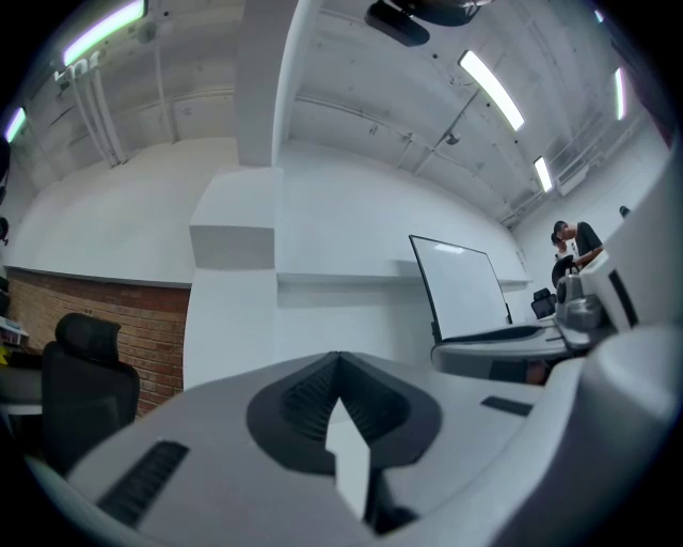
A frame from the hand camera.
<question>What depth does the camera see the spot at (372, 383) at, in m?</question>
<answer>0.074m</answer>
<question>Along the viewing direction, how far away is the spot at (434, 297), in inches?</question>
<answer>33.7in</answer>
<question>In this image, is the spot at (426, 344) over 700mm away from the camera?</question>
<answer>yes</answer>
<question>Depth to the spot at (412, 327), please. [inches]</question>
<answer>42.6in</answer>
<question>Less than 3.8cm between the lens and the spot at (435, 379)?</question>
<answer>no</answer>
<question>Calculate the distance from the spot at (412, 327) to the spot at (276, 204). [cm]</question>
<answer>116.9cm</answer>
